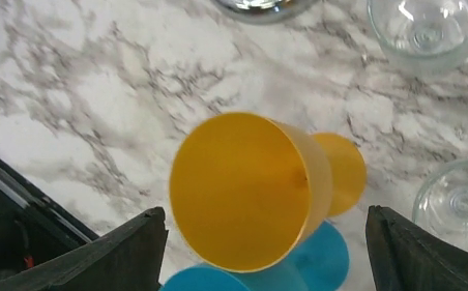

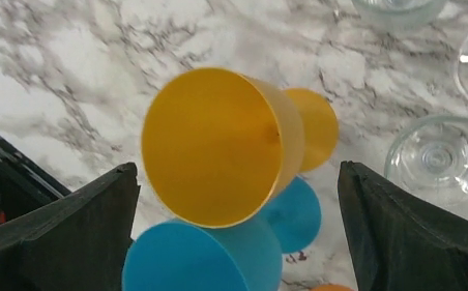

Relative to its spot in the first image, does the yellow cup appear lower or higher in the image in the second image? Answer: higher
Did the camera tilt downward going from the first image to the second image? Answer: yes
